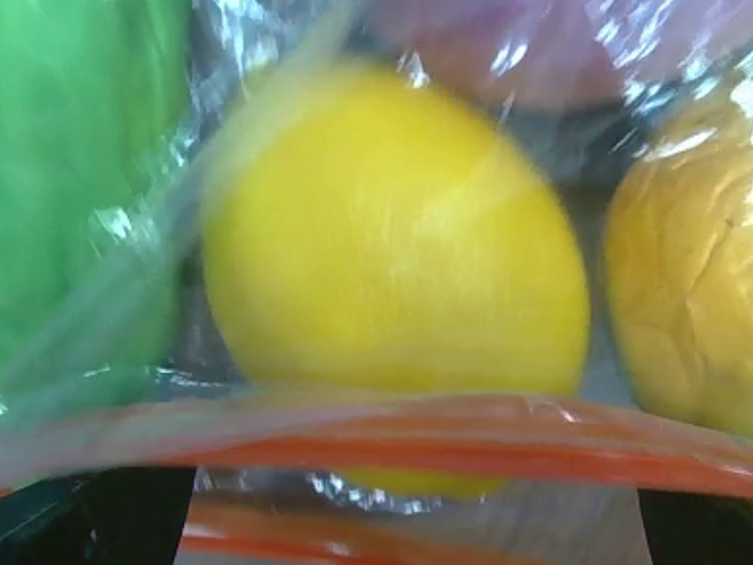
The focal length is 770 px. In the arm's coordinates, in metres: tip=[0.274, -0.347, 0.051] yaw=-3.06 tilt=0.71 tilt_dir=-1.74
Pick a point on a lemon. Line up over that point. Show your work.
Lemon: pixel (393, 250)
Where the gripper would land: (389, 394)
Error right in the image: about -0.006 m
Error up in the image: about 0.038 m
Image right, in the arm's axes = (cos(yaw), sin(yaw)) = (cos(-3.06), sin(-3.06)) = (-0.997, -0.082)
Image up, in the arm's axes = (-sin(yaw), cos(yaw)) = (0.082, -0.997)
Move = error right * image right + error up * image up = -0.006 * (-0.997, -0.082) + 0.038 * (0.082, -0.997) = (0.009, -0.037) m
New position = tip + move = (0.274, -0.347) + (0.009, -0.037) = (0.283, -0.384) m
Length of the move = sqrt(0.009^2 + (-0.037)^2) = 0.038 m
Lined up before moving (within 0.02 m)? 0.038 >= 0.02, so no
